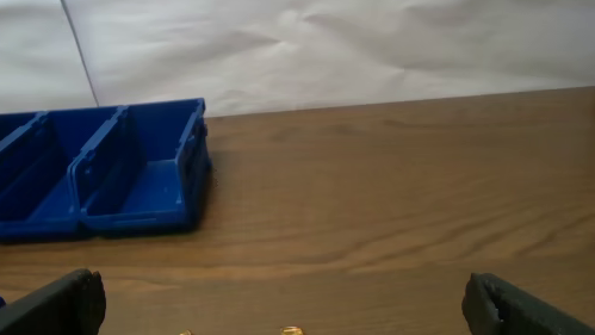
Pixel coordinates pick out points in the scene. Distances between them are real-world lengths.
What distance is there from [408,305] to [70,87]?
54.0cm

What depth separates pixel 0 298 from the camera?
0.296 metres

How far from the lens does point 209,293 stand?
316 millimetres

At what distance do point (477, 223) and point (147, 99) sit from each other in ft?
1.548

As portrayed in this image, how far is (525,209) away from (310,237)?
21.4cm

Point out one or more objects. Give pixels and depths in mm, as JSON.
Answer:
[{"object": "tray", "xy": [147, 194], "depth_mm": 435}]

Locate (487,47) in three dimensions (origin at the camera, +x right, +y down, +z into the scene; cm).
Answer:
(28.5, -18.1, 58.6)

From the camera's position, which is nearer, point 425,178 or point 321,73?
point 425,178

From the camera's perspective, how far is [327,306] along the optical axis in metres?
0.301

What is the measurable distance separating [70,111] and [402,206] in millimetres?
398

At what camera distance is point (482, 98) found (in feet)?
2.059

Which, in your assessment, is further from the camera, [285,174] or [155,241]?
[285,174]

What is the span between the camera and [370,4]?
0.535 meters

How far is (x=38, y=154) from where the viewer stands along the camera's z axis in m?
0.432

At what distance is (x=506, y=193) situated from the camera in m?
0.411

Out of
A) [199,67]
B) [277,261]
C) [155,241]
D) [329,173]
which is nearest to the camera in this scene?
[277,261]

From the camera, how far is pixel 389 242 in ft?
1.174

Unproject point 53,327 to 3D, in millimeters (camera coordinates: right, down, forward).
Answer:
(-48, 31, 75)
